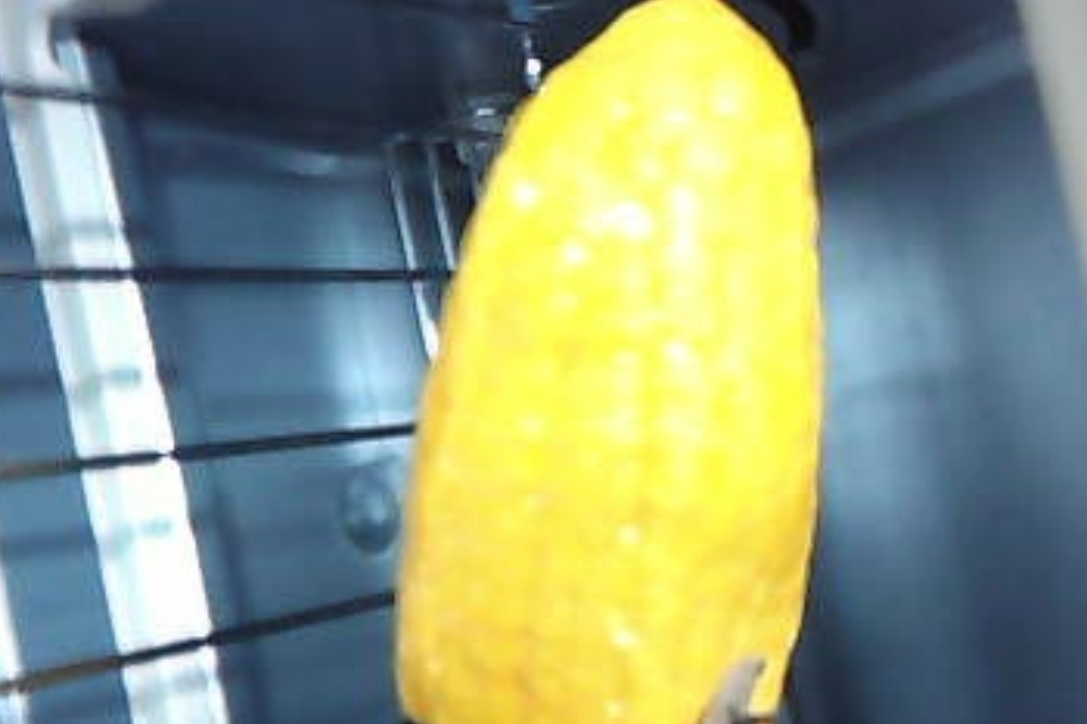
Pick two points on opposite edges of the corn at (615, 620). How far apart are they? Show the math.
Physical size ≈ 3.6 cm
Endpoints: (402, 596), (791, 641)
Apparent size = sqrt((791 - 402)^2 + (641 - 596)^2) = 392 px
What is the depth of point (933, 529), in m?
0.34
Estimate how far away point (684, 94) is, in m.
0.12
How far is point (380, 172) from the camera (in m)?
0.29
